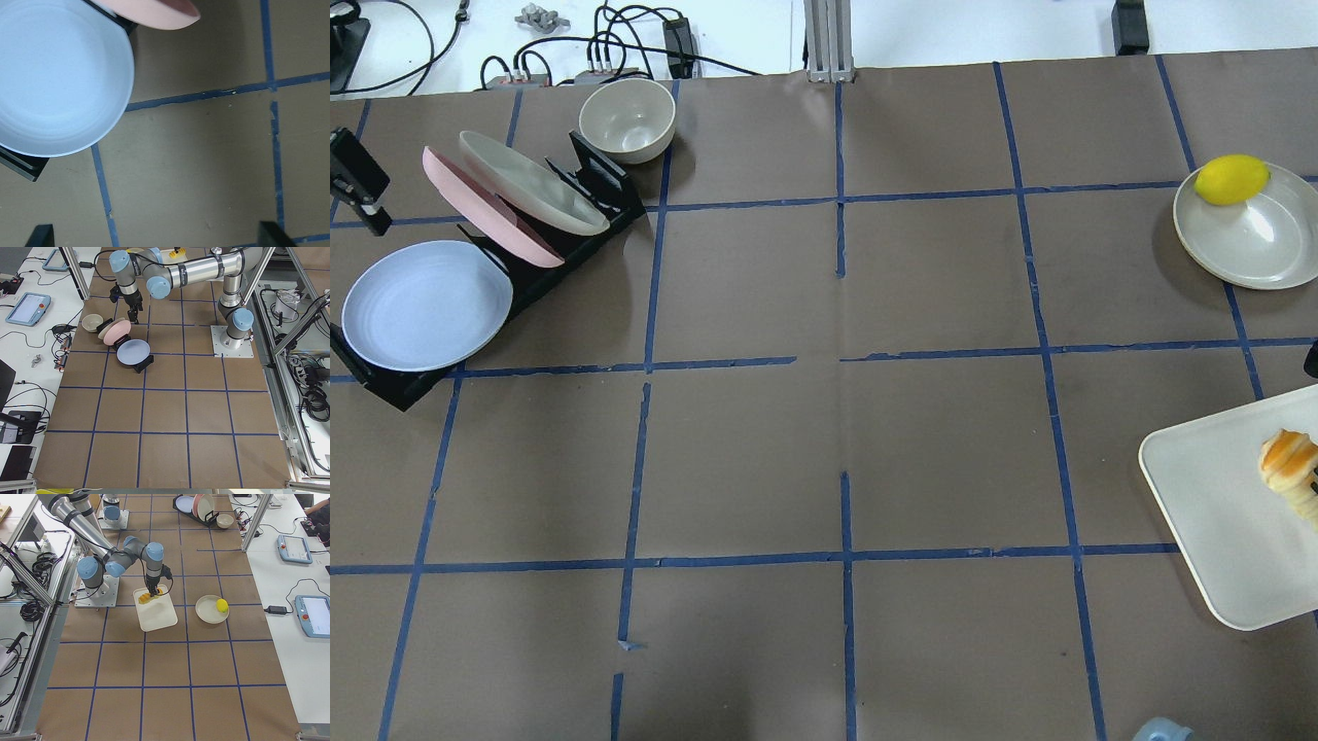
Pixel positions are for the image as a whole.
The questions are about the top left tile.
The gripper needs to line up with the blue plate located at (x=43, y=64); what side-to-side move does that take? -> 11.6 cm to the left
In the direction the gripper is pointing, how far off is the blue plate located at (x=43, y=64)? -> 25.2 cm
